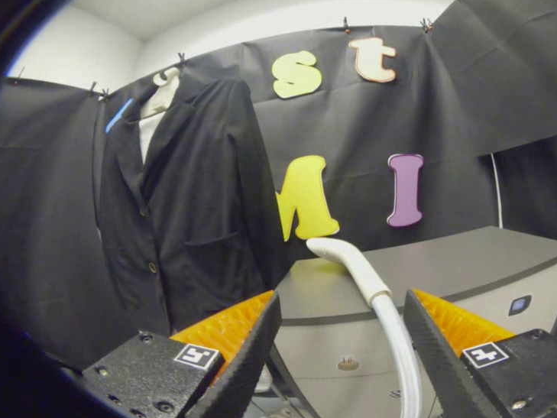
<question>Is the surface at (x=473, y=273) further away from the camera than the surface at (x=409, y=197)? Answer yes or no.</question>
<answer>No.</answer>
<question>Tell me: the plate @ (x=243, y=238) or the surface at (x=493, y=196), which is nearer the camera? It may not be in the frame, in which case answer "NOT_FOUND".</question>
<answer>NOT_FOUND</answer>
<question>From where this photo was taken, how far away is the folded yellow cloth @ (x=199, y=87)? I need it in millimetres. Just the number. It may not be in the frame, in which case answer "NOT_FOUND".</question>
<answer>NOT_FOUND</answer>
